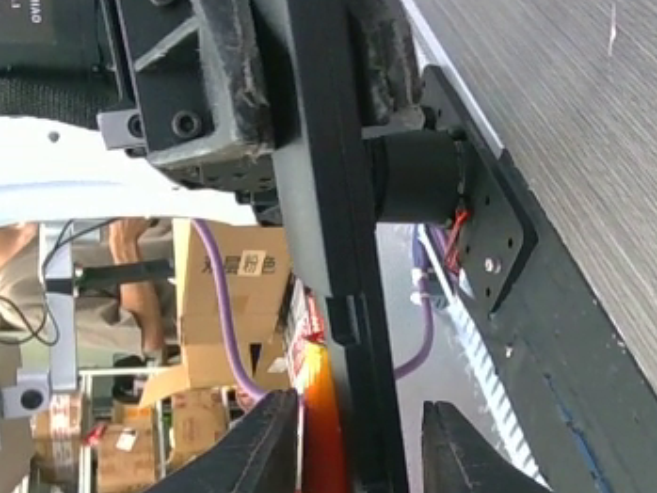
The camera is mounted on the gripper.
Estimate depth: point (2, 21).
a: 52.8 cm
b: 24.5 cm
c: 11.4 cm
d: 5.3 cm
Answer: b
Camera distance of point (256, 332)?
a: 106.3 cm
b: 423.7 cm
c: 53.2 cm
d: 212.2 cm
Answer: a
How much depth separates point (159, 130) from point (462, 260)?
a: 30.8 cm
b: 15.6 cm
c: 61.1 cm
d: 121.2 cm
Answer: a
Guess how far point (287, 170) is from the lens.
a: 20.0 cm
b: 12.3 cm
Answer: b
